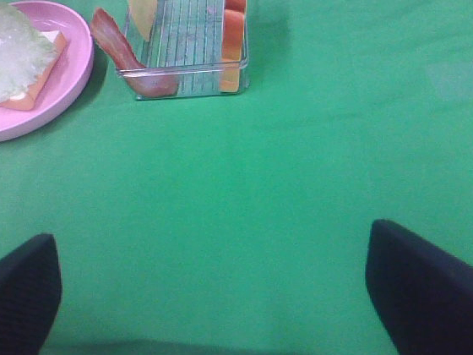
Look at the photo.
How far do I shift left or right to line up with the bread slice @ column 22, row 102? I need it in cm. Round it.
left by 18 cm

In the approach direction, what's the distance between the fingertips and the bread slice @ column 22, row 102? I need it in cm. Round it.
33 cm

